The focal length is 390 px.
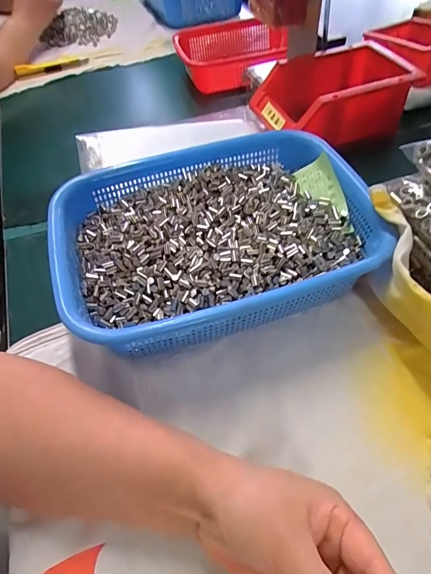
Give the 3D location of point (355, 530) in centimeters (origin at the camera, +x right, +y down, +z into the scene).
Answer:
(7.5, 13.1, 20.8)

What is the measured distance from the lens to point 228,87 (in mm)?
643

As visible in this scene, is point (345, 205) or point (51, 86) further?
point (51, 86)

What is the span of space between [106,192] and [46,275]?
0.483 feet

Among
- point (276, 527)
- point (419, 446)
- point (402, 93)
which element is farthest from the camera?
point (402, 93)

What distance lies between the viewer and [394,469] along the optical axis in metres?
0.280

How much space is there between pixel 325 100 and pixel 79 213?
0.981ft

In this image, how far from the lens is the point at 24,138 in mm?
775

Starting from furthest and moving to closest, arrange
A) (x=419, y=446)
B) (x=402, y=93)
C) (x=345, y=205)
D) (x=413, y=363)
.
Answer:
(x=402, y=93)
(x=345, y=205)
(x=413, y=363)
(x=419, y=446)

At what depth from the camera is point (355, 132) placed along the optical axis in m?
0.475

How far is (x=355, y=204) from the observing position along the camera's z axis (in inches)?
14.57

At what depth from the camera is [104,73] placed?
0.731 meters

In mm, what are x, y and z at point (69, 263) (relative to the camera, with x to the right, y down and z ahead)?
(-131, -21, 346)

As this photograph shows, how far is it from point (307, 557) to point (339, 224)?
0.269m

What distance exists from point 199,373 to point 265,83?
16.05 inches

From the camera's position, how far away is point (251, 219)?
1.218 feet

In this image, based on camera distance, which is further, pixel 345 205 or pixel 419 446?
pixel 345 205

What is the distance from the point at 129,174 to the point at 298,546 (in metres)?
0.347

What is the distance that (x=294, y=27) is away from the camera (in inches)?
19.39

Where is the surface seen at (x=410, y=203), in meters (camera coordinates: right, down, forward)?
(0.160, -0.068, 0.316)

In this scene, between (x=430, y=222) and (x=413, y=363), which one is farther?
(x=413, y=363)

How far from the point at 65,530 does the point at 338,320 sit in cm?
26.6

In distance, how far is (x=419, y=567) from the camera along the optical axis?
245mm
